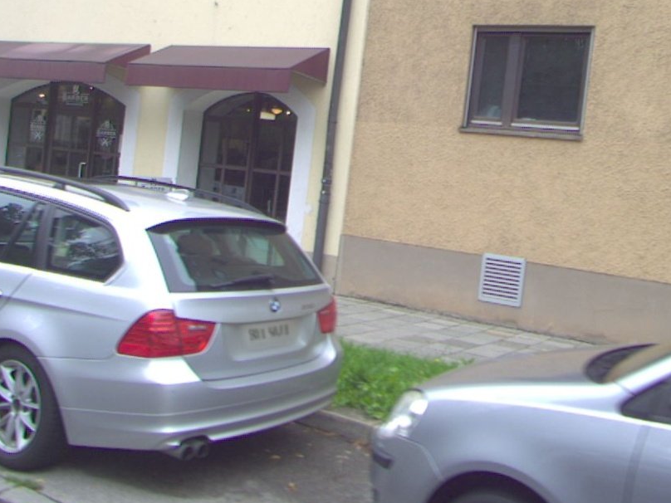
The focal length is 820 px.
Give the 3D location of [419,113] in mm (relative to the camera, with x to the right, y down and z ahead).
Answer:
(1097, -1712, 10403)

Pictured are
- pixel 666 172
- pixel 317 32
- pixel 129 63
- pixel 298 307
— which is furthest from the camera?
pixel 129 63

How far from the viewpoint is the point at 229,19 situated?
1228cm

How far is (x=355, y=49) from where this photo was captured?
1096 cm

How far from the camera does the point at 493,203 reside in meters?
9.83

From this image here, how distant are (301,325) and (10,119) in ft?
42.0

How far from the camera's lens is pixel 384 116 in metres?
10.7

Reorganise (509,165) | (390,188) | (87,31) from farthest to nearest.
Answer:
(87,31) → (390,188) → (509,165)

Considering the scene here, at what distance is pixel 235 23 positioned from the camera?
12.2 m

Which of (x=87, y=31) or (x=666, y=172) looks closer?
(x=666, y=172)

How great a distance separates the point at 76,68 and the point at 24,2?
2.94 meters

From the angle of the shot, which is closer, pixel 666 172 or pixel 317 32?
pixel 666 172

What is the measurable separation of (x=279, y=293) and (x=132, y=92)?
9.76 m

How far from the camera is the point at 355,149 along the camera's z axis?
35.9 ft

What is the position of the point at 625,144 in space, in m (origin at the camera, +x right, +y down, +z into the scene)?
(3.29, -1.17, 8.94)

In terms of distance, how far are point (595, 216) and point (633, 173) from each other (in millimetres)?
621

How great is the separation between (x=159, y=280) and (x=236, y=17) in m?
8.88

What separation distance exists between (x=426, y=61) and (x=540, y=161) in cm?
203

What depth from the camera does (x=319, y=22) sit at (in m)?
11.3

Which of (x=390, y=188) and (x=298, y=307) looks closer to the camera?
(x=298, y=307)

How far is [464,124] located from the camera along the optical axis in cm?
1005

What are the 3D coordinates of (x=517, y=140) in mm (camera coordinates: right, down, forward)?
(2202, -1286, 9644)

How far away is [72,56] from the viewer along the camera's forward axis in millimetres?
13376
